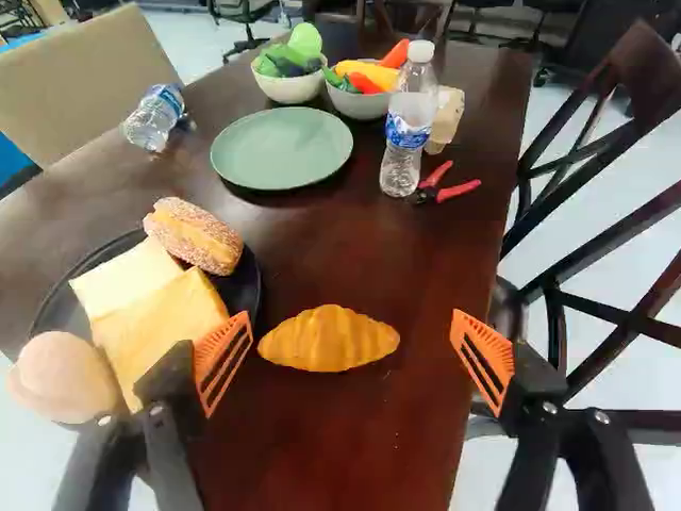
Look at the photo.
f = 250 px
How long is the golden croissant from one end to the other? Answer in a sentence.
I'd guess 0.14 meters.

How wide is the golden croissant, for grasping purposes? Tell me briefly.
0.06 meters wide.

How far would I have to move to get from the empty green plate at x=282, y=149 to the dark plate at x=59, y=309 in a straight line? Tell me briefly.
Close to 0.39 meters.

